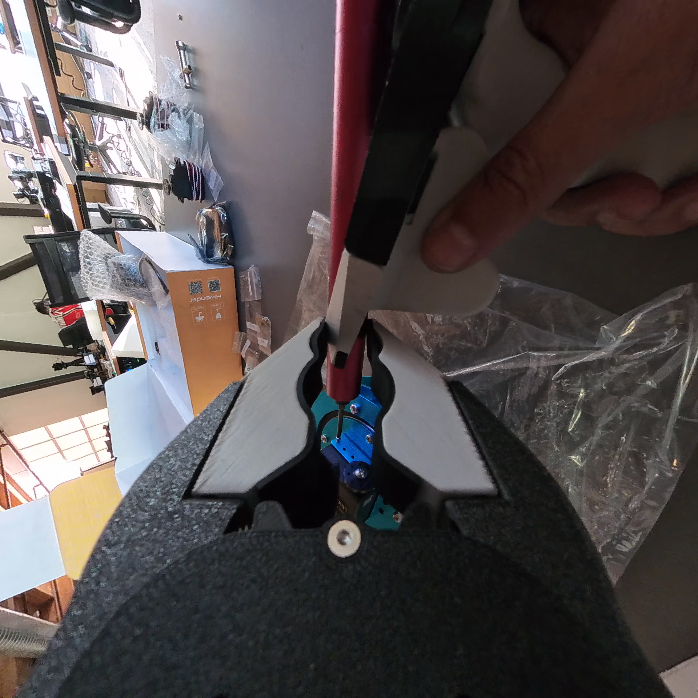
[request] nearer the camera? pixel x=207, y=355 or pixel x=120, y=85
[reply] Pixel x=207, y=355
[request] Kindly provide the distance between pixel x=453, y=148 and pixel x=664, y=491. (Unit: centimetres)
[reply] About 18.8 cm
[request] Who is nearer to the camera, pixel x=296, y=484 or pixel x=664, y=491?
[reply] Pixel x=296, y=484
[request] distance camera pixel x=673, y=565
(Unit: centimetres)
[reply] About 14.9 cm
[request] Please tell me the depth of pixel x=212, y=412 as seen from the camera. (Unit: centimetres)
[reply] About 8.2 cm
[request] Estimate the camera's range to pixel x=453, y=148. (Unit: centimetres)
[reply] About 8.7 cm
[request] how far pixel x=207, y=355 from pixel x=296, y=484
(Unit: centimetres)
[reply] About 41.9 cm
